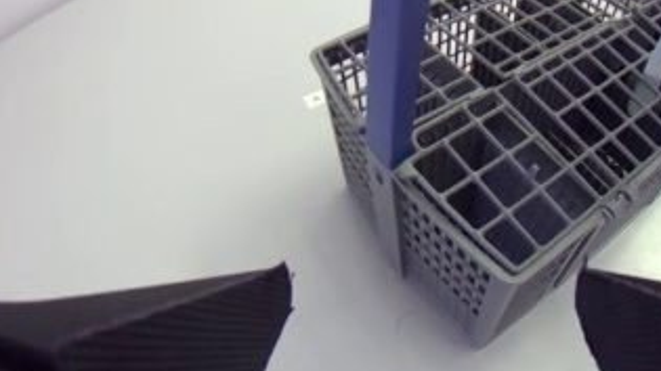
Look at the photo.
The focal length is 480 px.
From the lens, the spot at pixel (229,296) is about 9 centimeters away.
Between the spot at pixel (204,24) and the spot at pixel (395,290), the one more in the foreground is the spot at pixel (395,290).
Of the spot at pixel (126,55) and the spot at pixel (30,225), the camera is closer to the spot at pixel (30,225).
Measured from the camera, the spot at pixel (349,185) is 31 centimeters away.
